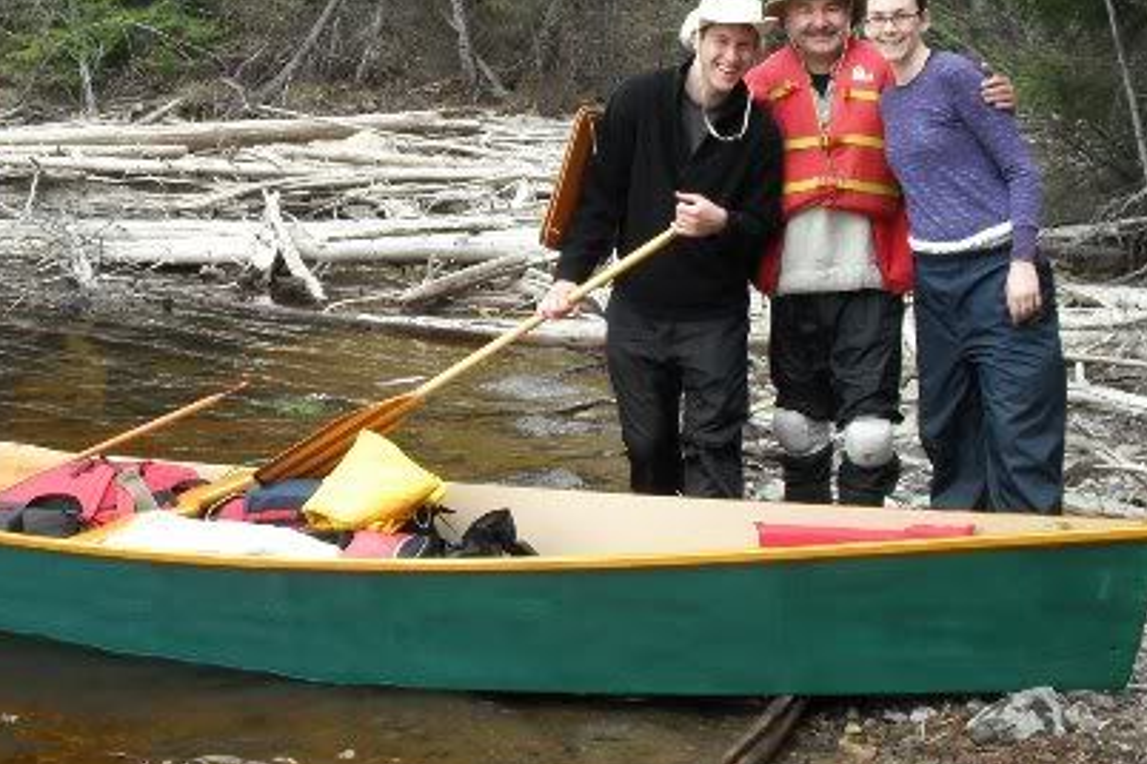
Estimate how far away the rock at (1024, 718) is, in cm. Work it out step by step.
Opposite edges: (964, 728), (1067, 711)
Real size ~ 26.9 cm
Apparent size = sqrt((1067 - 964)**2 + (728 - 711)**2) = 104 px
Focal length ~ 1670 px
Distance = focal length * real size / apparent size = 1670 * 26.9 / 104 = 432.0 cm
